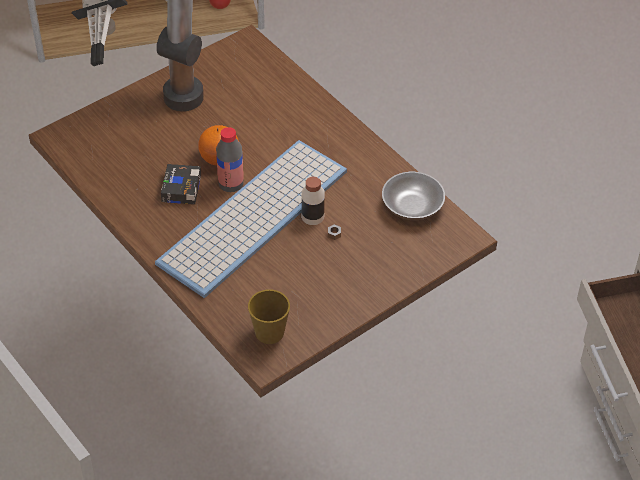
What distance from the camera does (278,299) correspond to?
8.635 ft

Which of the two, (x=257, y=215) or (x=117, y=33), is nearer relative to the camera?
(x=257, y=215)

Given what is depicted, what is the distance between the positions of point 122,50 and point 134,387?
4.303 ft

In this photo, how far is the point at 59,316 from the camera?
3.826m

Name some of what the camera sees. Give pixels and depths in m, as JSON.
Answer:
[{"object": "bottle", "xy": [313, 201], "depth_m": 2.785}, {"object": "cup", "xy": [269, 315], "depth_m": 2.664}]

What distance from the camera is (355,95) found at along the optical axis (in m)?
4.402

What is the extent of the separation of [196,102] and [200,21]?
1623 millimetres

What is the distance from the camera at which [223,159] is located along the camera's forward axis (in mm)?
2825

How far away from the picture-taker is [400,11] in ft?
15.309

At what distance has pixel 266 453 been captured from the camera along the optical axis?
3549 mm

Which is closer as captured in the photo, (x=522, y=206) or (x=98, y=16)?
(x=98, y=16)

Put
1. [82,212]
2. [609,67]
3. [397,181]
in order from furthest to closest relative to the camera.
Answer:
[609,67] > [82,212] > [397,181]

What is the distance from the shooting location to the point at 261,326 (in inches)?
102.05

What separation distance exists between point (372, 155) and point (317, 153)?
0.116 metres

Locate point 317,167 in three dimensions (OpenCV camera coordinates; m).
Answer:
(-0.005, -0.149, 2.922)

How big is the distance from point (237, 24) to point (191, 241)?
194.2 cm

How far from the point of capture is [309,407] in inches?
143.33

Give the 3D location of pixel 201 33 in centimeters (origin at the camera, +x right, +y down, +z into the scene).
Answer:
(-38.1, -66.4, 456.7)
